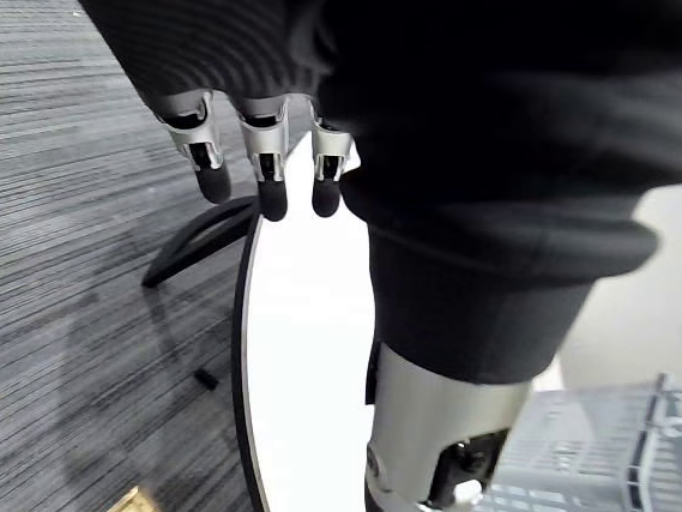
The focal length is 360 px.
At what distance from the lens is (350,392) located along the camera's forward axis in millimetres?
344

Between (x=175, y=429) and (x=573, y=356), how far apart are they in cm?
88.9

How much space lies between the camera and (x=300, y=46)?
61mm

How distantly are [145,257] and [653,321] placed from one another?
1002 millimetres

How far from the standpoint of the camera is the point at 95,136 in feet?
2.027

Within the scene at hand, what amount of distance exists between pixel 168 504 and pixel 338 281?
1.635ft

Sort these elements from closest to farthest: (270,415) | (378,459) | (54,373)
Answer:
(378,459), (270,415), (54,373)

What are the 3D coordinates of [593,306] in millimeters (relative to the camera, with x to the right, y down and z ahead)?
(562, 112, 813)

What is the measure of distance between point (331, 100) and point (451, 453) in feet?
0.218

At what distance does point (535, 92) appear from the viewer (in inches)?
1.86

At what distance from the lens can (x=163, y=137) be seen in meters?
0.697

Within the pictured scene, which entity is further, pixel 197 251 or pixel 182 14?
pixel 197 251

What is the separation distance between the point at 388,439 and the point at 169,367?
63.8 centimetres

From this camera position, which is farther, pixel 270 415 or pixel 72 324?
pixel 72 324

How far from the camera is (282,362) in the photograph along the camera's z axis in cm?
29.8

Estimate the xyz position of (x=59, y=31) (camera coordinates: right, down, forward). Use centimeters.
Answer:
(-47.7, -38.0, 61.5)

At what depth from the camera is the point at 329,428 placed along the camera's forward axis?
0.316m

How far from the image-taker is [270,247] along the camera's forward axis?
31.9cm

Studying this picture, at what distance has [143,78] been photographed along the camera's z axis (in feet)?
0.267

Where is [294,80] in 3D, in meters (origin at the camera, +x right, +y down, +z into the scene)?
(-0.009, -0.034, 0.071)

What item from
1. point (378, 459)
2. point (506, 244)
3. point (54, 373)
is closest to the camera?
point (506, 244)

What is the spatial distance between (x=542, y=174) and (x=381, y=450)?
0.194 feet

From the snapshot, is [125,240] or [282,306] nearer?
[282,306]
